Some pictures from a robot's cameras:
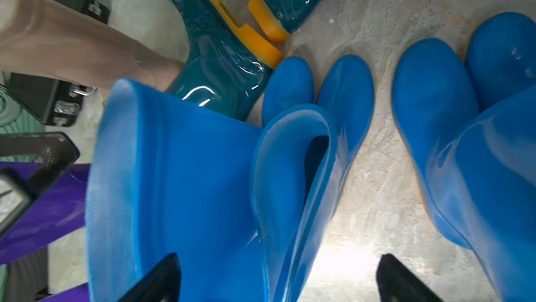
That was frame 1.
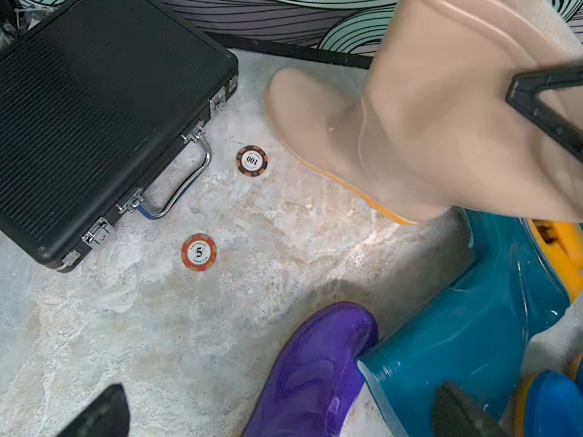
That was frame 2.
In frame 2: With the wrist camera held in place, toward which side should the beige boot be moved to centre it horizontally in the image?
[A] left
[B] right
[A] left
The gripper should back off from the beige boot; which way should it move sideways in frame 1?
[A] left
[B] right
[B] right
